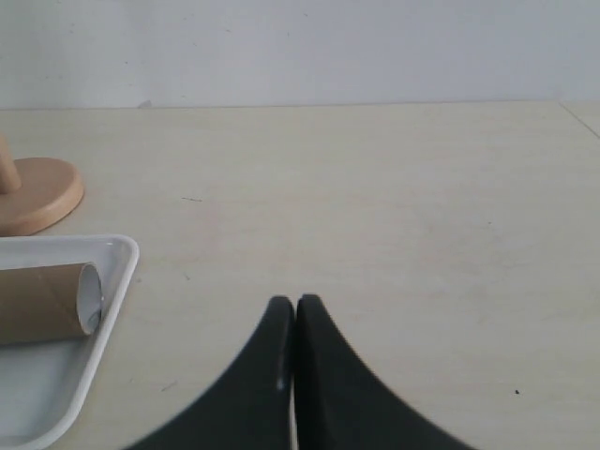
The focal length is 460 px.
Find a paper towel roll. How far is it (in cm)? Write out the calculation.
Position in the image: (52, 302)
Endpoints: (46, 266), (53, 340)
Size in pixels = √((53 - 46)² + (340 - 266)²) = 74 px
Physical size ≈ 5.0 cm
Distance = focal length × physical size / size in pixels = 460 × 5.0 / 74 = 31.1 cm
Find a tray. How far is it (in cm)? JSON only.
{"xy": [47, 379], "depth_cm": 31.0}
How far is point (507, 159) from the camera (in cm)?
53.5
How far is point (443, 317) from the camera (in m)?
0.346
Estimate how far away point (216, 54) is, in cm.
63.0
